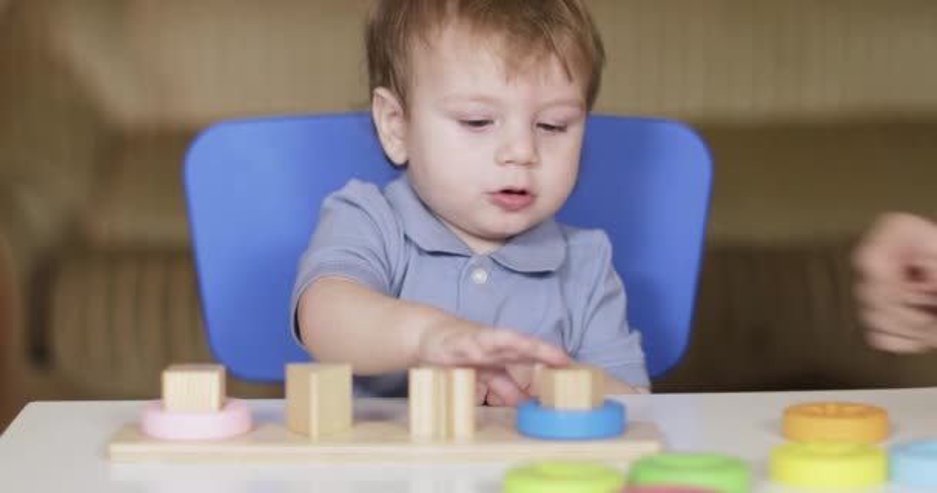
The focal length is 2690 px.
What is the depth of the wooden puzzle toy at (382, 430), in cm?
145.4
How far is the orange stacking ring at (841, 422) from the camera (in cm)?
146.9
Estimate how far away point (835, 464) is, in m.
1.37
